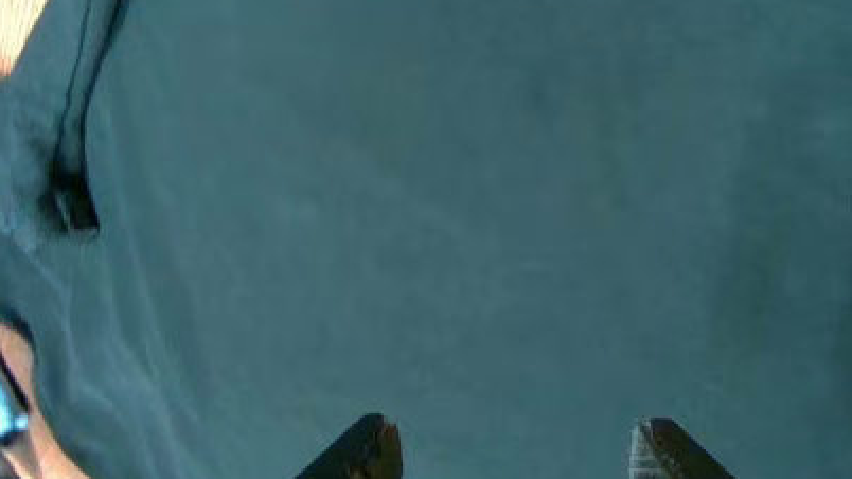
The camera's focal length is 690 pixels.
Input: So how far away from us is the black fabric at pixel [522, 117] in this picture? Give it in inches.
Output: 7.5
Input: how much up/down does the arm need to go, in the end effector's frame, to face the black fabric at pixel [522, 117] straight on
Give it in inches. Count up as positive.
Output: 0.5
